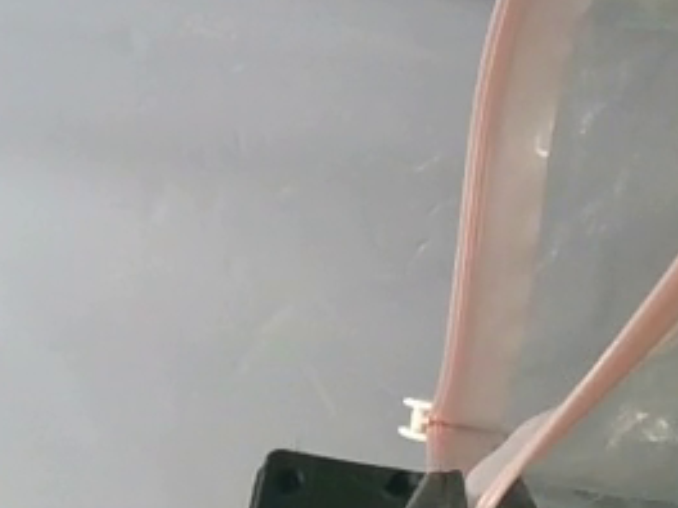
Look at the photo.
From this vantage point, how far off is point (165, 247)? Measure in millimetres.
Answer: 788 mm
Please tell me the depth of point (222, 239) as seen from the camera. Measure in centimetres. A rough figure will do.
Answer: 79 cm
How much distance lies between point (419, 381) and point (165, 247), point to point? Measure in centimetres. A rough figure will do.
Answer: 20 cm
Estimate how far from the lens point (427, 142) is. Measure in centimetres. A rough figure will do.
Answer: 80 cm
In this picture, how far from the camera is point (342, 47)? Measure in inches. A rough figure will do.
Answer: 31 in
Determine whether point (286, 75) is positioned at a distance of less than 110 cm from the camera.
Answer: Yes
